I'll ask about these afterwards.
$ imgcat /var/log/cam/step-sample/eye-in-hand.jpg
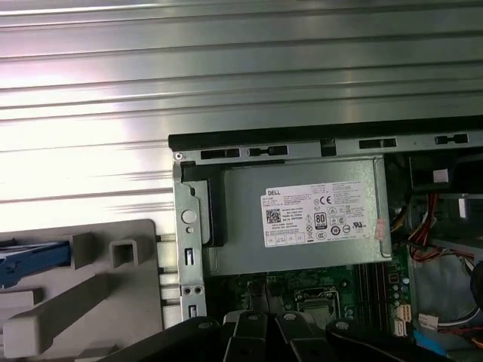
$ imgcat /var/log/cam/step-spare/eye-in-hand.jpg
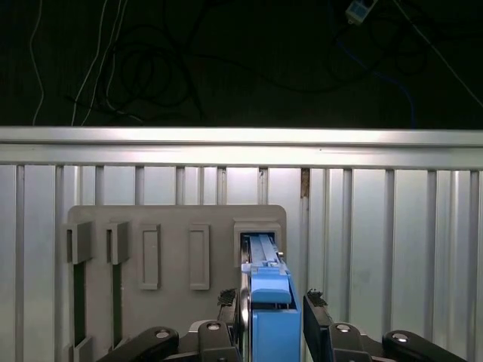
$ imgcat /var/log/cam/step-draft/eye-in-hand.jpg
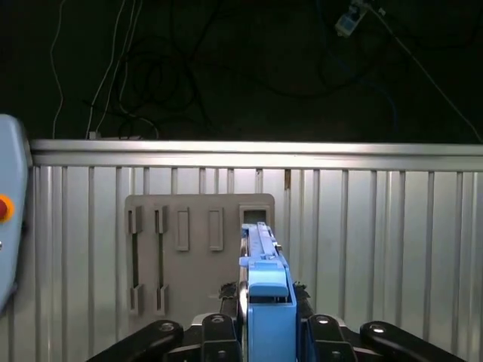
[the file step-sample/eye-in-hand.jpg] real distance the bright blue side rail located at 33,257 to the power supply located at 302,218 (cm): 24.1
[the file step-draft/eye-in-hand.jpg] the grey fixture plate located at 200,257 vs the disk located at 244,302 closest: disk
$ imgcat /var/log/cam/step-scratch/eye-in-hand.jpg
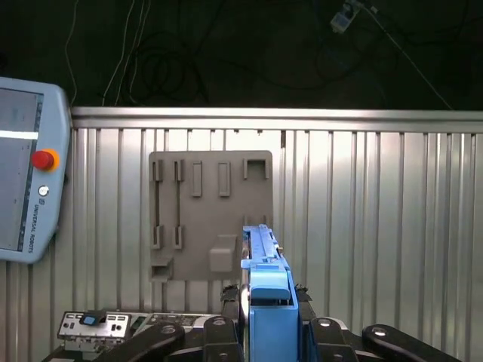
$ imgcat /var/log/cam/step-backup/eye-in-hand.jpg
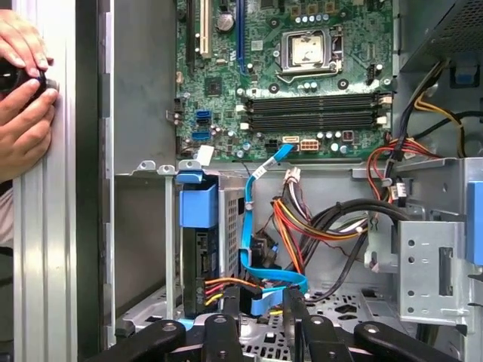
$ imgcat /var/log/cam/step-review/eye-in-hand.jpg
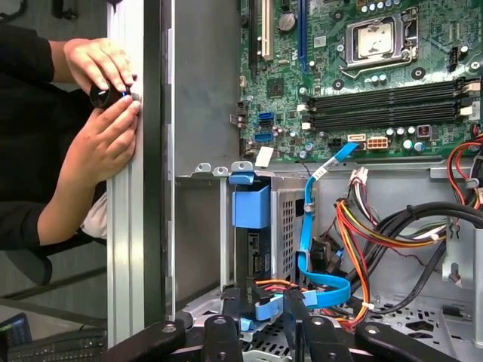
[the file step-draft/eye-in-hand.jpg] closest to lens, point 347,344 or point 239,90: point 347,344
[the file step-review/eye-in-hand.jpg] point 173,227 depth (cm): 24.0
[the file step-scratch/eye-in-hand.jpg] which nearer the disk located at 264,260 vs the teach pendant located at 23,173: disk
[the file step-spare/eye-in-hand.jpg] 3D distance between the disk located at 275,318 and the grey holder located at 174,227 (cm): 17.4
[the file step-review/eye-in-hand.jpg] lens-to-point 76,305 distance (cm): 155.5
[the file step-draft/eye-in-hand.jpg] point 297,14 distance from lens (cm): 121.6
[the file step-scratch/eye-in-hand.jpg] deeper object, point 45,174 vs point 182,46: point 182,46
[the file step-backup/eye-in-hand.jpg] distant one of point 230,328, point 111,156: point 111,156
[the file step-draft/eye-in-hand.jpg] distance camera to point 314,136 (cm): 124.3
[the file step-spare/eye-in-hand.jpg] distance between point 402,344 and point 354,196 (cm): 19.6
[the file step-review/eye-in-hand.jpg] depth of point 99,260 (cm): 148.3
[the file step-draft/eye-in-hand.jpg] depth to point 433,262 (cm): 41.3
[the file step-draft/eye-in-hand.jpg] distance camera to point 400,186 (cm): 41.4
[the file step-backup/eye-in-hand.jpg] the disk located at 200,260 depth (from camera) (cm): 22.0
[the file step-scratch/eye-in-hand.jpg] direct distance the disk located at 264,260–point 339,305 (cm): 41.1
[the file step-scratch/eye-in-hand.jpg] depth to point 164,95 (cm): 134.7
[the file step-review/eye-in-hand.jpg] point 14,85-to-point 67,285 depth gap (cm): 69.2
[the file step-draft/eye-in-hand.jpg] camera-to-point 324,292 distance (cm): 41.8
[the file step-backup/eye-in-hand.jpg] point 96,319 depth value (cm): 21.5
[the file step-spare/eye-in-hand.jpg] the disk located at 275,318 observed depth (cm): 12.1
